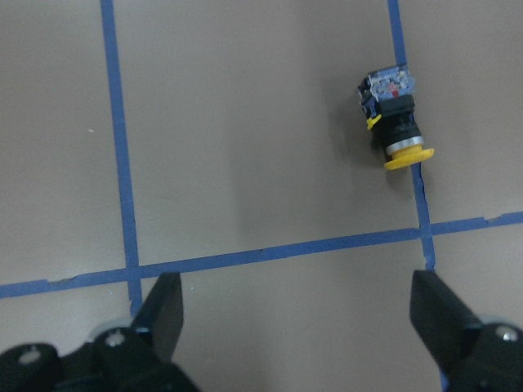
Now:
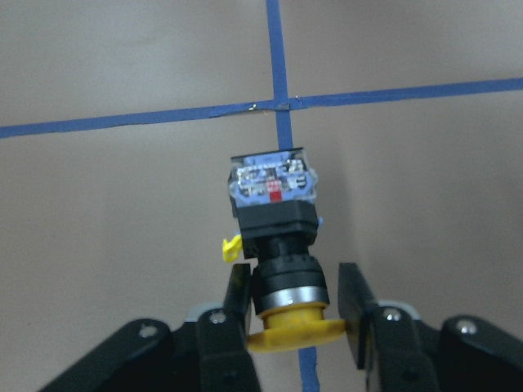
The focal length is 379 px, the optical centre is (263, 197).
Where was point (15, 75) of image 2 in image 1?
out of view
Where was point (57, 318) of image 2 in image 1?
[235, 154]
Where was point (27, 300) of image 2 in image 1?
[208, 142]
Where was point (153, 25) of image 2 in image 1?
out of view
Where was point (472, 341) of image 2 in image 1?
on the gripper
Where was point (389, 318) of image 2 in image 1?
on the gripper
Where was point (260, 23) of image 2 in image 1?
out of view
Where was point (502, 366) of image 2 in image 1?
on the gripper
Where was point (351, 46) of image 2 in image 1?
out of view
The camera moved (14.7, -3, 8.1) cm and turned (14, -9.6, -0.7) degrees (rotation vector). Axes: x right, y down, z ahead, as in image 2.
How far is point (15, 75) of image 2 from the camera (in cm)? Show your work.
In image 1: out of view, so can't triangulate
Depth by eye ≈ 28.5 cm
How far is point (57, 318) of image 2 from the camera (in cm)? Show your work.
In image 1: (235, 154)
Lens distortion: small
With the camera's turn undone = (235, 154) rotated by (-14, 9.6, 0.7) degrees = (299, 247)
Disparity in x = 299 - 57 = 242 px
Pixels from centre = 299 - 263 = 36 px
Depth = (focal length * move right - pixels from centre * move ahead) / disparity = (379 * 14.7 - 36 * 8.1) / 242 = (5571.3 - 291.6) / 242 = 5279.7 / 242 = 21.8 cm
